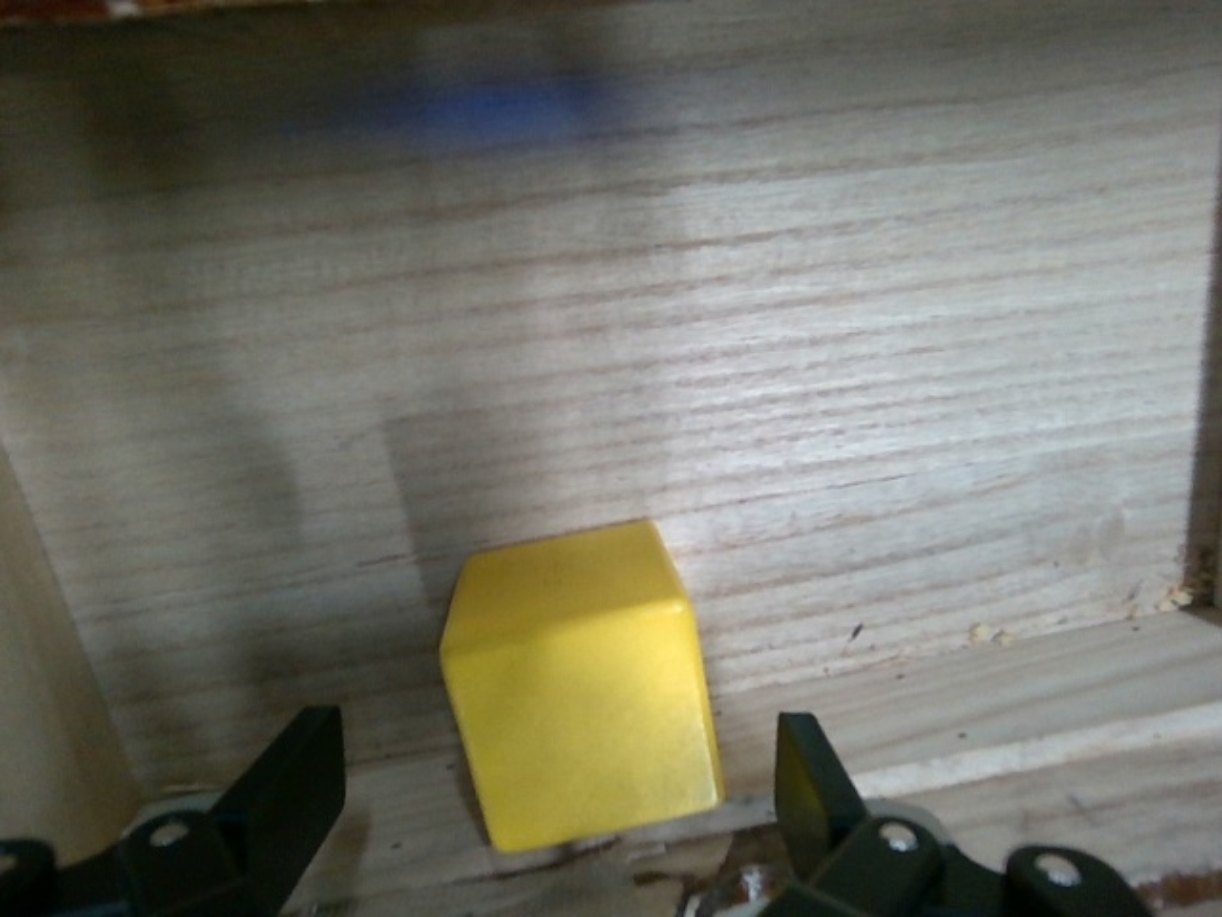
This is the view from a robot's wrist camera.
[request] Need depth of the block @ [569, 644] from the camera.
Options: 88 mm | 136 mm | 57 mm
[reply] 136 mm
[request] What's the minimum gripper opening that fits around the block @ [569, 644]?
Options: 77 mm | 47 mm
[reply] 47 mm
